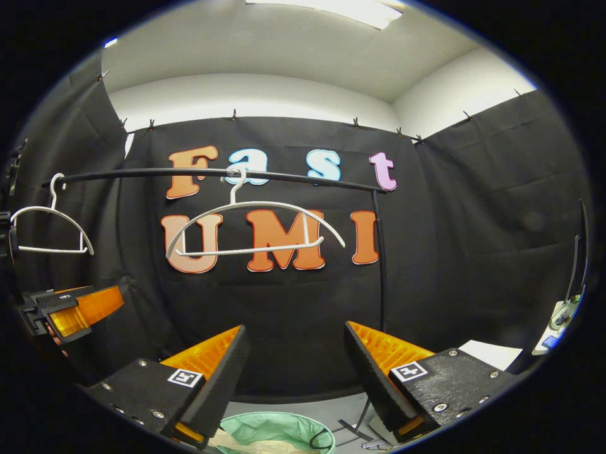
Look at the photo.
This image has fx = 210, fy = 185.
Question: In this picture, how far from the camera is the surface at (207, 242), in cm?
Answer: Its depth is about 85.8 cm.

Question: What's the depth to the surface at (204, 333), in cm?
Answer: 76.5 cm.

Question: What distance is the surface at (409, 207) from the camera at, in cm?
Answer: Depth: 120.5 cm.

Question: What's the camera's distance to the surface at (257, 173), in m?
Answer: Estimated at 0.428 m.

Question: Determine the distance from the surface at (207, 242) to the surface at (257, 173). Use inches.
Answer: Roughly 23.2 in in a straight line.

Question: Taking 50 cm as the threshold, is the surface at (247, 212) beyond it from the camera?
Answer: Yes

